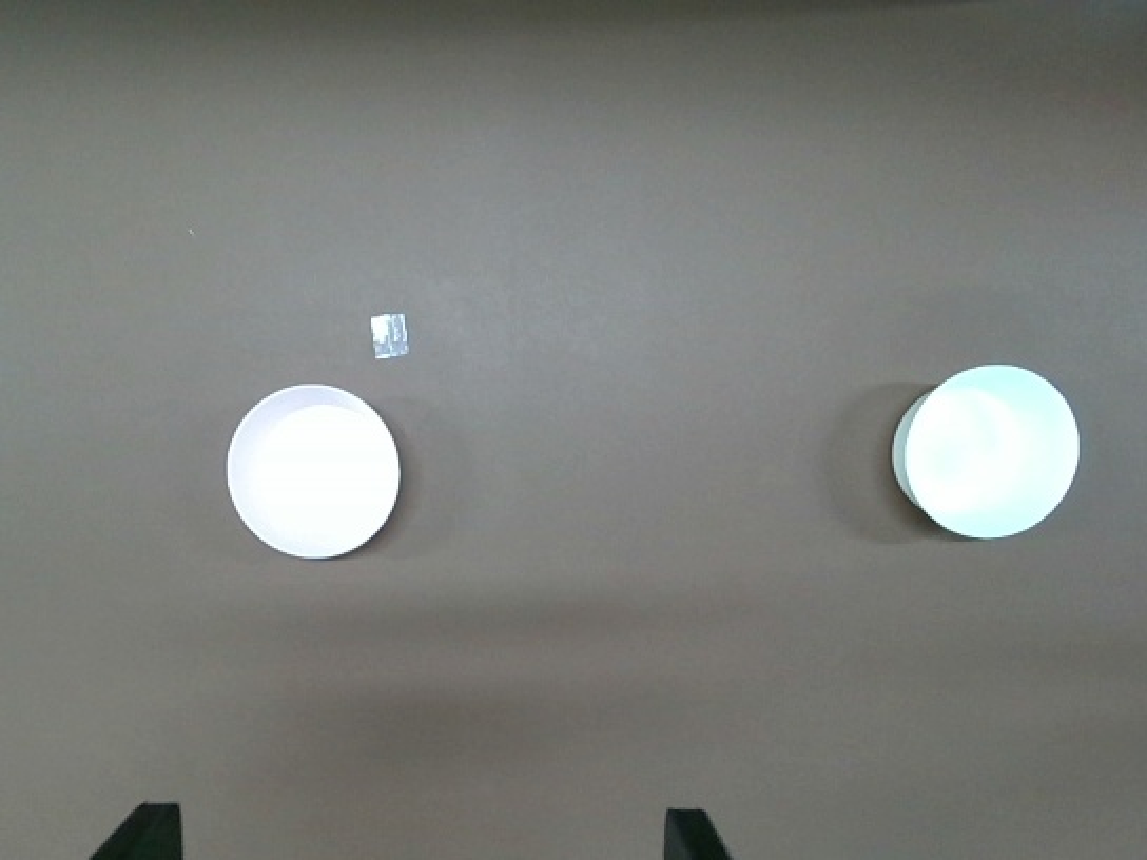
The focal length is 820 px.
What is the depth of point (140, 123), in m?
0.578
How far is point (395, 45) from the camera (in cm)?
57.0
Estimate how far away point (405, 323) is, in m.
0.592
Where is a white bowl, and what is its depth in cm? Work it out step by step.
Position in the image: (992, 450)
Opposite edges: (926, 514), (1054, 386)
Apparent size = √((1054 - 926)² + (514 - 386)²) = 181 px
Real size ≈ 12.0 cm
Distance = focal length × real size / apparent size = 820 × 12.0 / 181 = 54.4 cm
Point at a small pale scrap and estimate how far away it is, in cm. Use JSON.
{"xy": [389, 334], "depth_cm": 59.3}
